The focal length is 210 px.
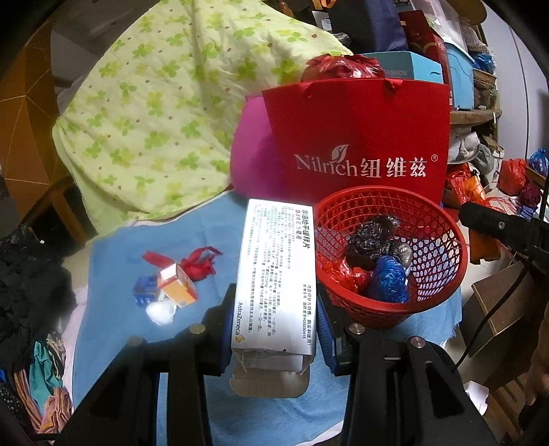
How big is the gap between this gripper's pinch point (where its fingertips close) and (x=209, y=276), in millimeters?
351

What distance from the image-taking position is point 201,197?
878 mm

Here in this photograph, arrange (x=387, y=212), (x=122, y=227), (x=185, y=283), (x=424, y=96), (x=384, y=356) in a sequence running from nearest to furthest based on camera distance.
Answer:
(x=384, y=356)
(x=424, y=96)
(x=387, y=212)
(x=185, y=283)
(x=122, y=227)

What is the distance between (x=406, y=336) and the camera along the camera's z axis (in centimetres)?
24.9

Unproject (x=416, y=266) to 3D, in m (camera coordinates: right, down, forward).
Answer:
(0.260, 0.058, 0.317)

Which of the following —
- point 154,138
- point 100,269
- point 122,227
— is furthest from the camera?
point 154,138

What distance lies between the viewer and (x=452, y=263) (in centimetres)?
20.6

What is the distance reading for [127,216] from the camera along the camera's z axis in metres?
0.896

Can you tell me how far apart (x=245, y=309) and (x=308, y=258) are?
46mm

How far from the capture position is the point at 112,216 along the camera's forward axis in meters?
0.897

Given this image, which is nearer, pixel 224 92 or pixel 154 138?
pixel 224 92

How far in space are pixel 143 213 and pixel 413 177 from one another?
997 mm

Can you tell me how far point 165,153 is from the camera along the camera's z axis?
2.892 ft

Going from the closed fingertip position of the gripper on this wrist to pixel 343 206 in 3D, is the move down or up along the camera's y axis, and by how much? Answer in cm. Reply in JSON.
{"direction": "up", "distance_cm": 8.3}

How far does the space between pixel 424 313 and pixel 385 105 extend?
33.3cm

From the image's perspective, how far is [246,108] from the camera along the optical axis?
0.635 metres

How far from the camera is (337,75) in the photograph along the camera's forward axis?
365 mm

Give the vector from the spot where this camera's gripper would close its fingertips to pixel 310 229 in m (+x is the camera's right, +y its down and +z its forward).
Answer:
(0.024, -0.038, 0.002)

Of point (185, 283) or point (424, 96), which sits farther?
point (185, 283)

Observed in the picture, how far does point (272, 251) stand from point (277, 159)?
0.421 meters

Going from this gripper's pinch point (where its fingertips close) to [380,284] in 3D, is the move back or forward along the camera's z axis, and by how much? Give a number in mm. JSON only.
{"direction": "forward", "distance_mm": 113}

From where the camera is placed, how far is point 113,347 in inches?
13.24

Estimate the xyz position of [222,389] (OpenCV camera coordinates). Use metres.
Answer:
(-0.077, 0.233, 0.247)

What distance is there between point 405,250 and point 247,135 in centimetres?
51.1

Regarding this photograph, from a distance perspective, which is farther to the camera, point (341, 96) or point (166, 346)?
point (341, 96)

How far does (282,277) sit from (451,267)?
0.253 metres

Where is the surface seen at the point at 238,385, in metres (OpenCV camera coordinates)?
(-0.019, 0.082, 0.092)
